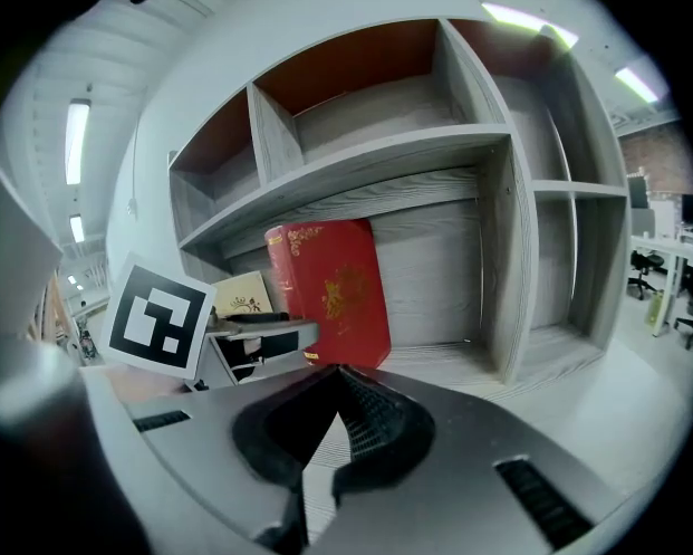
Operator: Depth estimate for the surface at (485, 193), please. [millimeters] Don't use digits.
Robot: One hundred ninety-six millimetres.
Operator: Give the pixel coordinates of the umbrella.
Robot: Umbrella not found.
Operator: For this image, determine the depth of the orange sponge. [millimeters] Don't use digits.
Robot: Not in the image.
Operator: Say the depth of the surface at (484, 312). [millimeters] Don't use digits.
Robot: Two hundred fifty-nine millimetres.
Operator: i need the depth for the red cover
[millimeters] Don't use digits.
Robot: Two hundred twenty-six millimetres.
